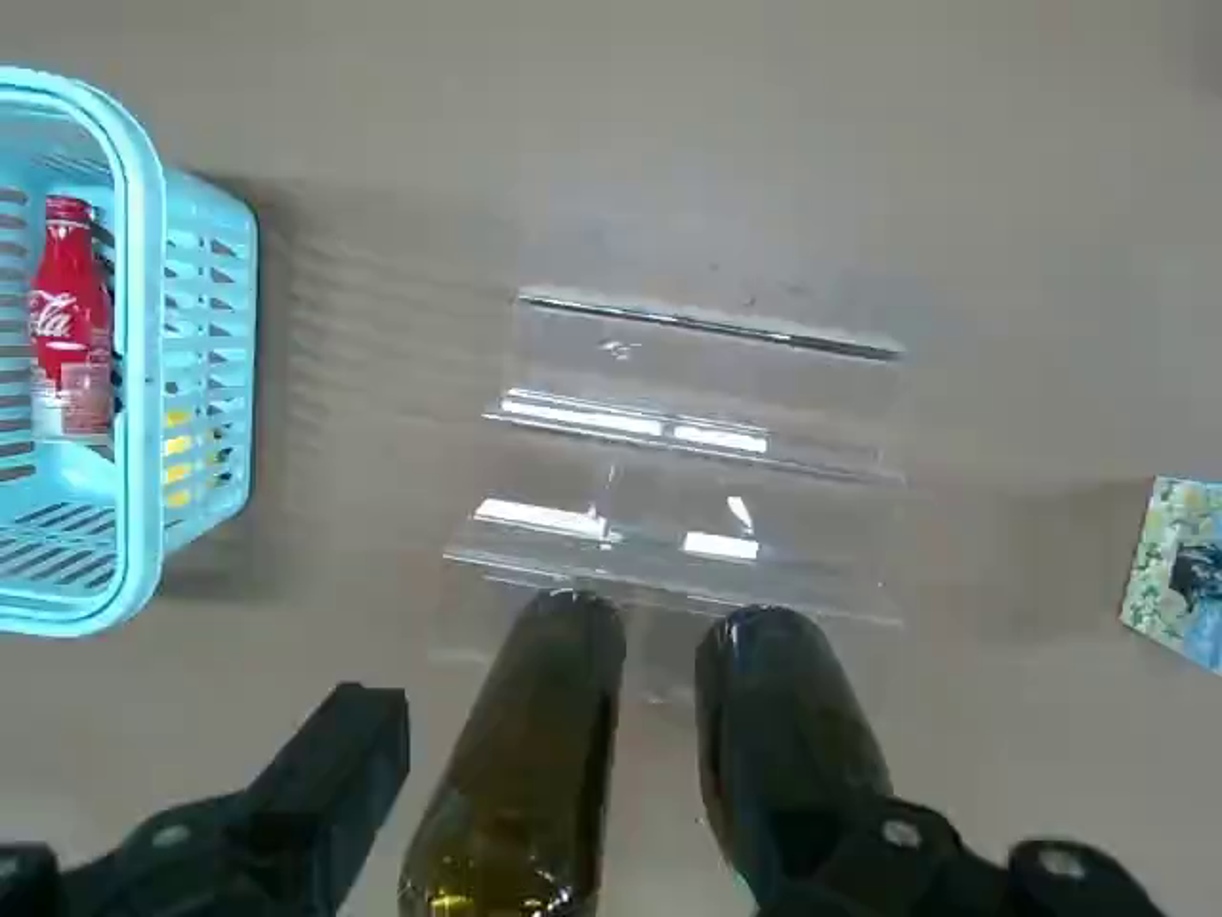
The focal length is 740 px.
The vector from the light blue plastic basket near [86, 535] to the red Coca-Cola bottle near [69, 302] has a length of 0.175 m.
